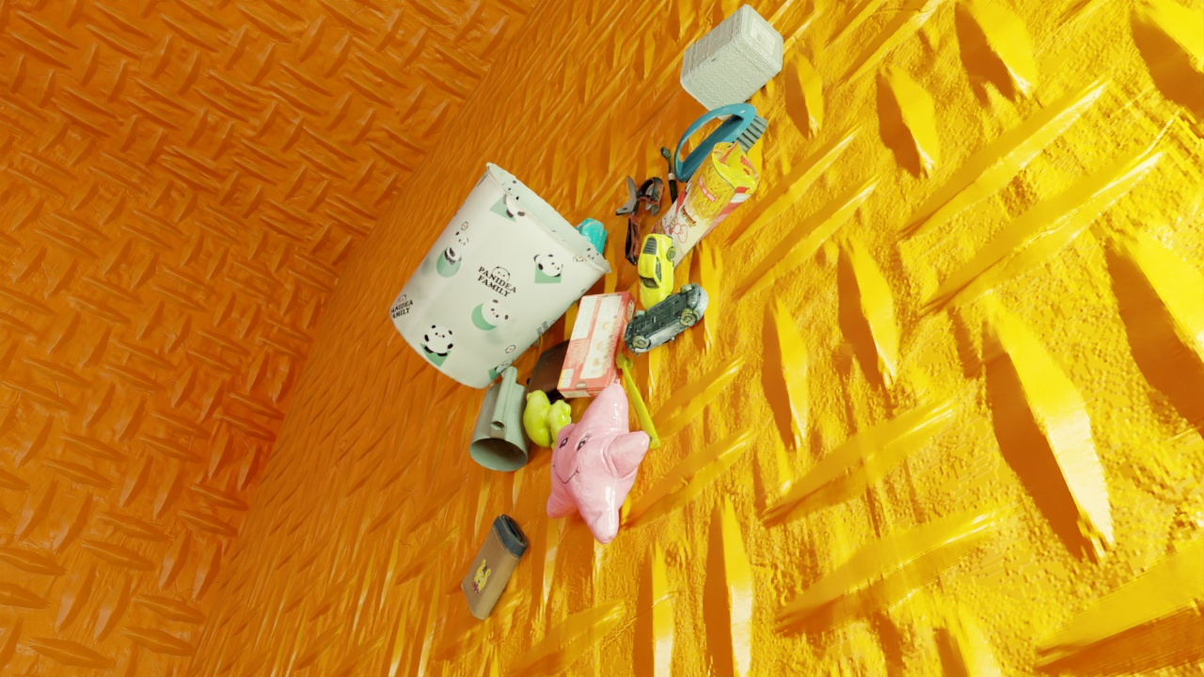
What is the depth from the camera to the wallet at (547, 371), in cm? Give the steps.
Edge pixels: (558, 342), (552, 402)
Actual size across the line of sight ~ 8.4 cm
Size in the image = sqrt((558 - 552)**2 + (402 - 342)**2) = 60 px
Focal length ~ 860 px
Distance = focal length * actual size / size in the image = 860 * 8.4 / 60 = 120.4 cm
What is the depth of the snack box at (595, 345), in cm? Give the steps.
Edge pixels: (610, 292), (581, 397)
Actual size across the line of sight ~ 14.5 cm
Size in the image = sqrt((610 - 581)**2 + (397 - 292)**2) = 109 px
Distance = focal length * actual size / size in the image = 860 * 14.5 / 109 = 114.4 cm
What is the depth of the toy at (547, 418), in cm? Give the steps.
Edge pixels: (541, 390), (541, 447)
Actual size across the line of sight ~ 7.7 cm
Size in the image = 447 - 390 = 57 px
Distance = focal length * actual size / size in the image = 860 * 7.7 / 57 = 116.2 cm
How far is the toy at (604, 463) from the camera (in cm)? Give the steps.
Edge pixels: (614, 382), (563, 517)
Actual size across the line of sight ~ 16.4 cm
Size in the image = sqrt((614 - 563)**2 + (517 - 382)**2) = 144 px
Distance = focal length * actual size / size in the image = 860 * 16.4 / 144 = 97.9 cm
